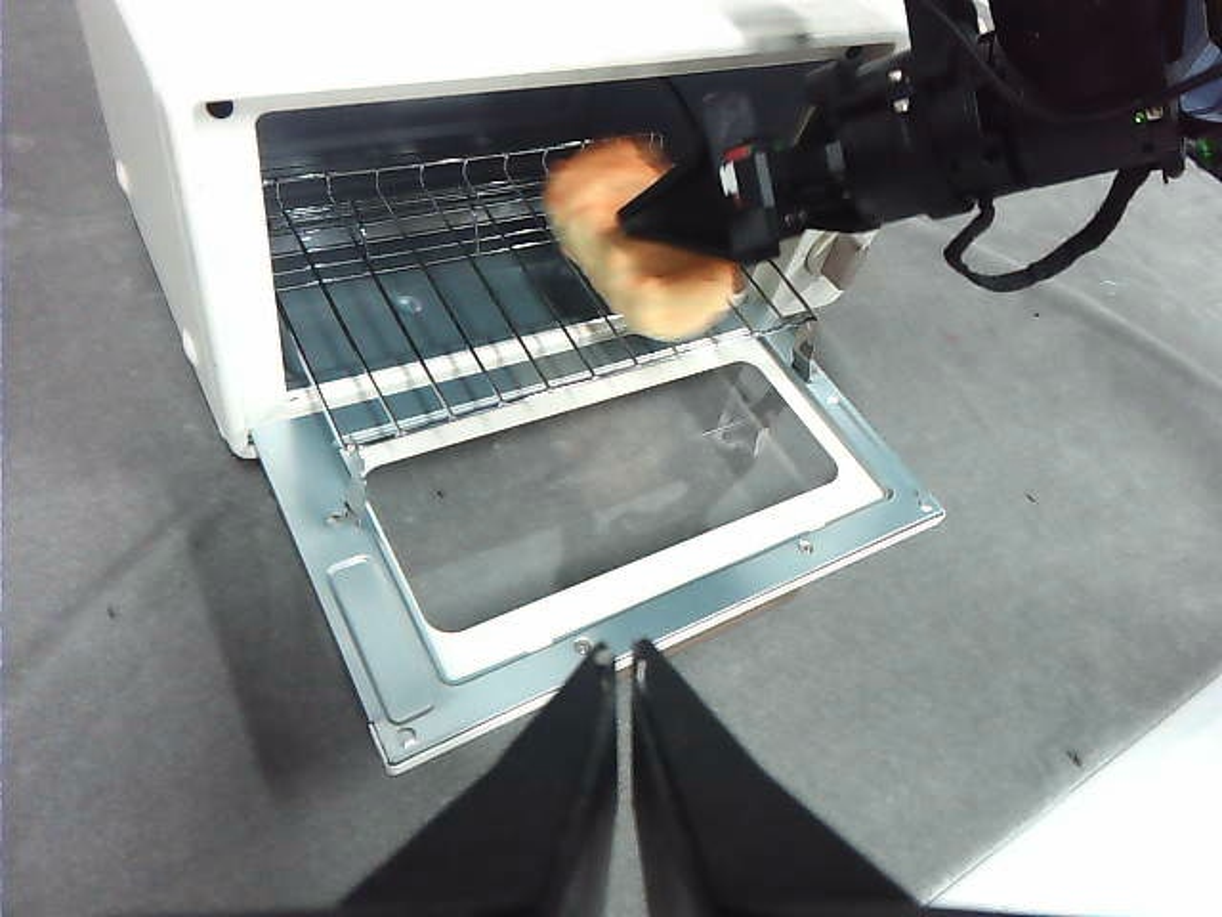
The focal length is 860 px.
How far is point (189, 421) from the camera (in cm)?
41.6
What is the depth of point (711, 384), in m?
0.517
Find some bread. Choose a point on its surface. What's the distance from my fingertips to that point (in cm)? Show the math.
Where the fingertips would meet: at (632, 667), depth: about 12.3 cm
Bread: at (629, 247), depth: about 39.5 cm
Ahead = object depth - fingertip depth = 39.5 - 12.3 = 27.2 cm
Right of the fingertips: about 0.1 cm
Down from the fingertips: about -12.6 cm
Total distance = sqrt(ahead^2 + right^2 + down^2) = sqrt(27.2^2 + 0.1^2 + (-12.6)^2) = 30.0 cm
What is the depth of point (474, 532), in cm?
41.7
